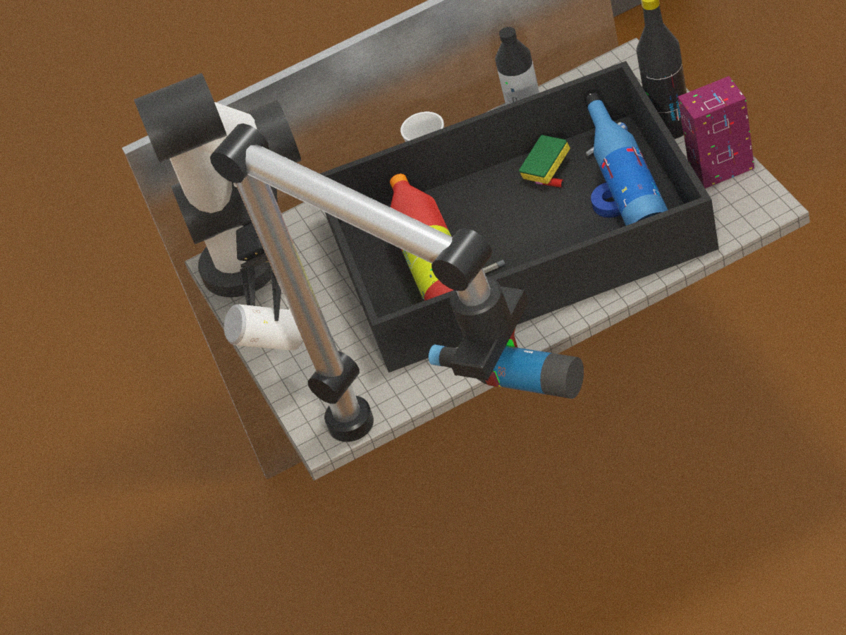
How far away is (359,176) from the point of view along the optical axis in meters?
3.593

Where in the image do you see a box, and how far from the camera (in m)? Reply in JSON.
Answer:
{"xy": [716, 131], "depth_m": 3.437}

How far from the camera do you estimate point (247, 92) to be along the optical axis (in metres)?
3.660

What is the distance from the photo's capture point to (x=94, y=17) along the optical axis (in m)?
5.563

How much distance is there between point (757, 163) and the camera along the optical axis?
3.536m

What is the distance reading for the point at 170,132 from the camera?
126.43 inches

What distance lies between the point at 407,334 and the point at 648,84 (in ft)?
2.105

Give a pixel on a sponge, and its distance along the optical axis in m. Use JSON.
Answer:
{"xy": [544, 159], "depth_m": 3.589}

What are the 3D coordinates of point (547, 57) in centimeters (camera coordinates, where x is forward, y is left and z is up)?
(392.1, -24.3, 50.7)

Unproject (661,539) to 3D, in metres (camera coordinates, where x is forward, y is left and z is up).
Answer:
(3.995, -0.475, -0.441)

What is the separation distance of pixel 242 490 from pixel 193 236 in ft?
3.213

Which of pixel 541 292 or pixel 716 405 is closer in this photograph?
pixel 541 292

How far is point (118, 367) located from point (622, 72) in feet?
5.175

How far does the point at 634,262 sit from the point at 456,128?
1.427ft

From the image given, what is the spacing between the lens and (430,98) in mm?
3853

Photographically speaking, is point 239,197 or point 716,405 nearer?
point 239,197

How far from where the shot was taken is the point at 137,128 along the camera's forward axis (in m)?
5.199

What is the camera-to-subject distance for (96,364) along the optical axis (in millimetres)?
4655

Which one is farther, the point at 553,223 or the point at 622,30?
the point at 622,30
